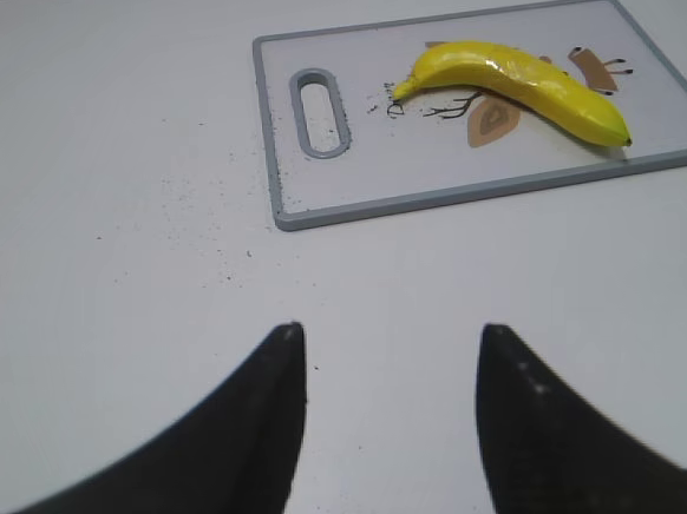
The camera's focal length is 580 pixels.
**Question:** Swiping the banana at (x=499, y=68) away from the gripper: right or left, from the camera's view?
**Answer:** right

**Question:** Would the NumPy slice img[:, img.shape[1] // 2:] include the banana at (x=499, y=68)?
**Answer:** yes

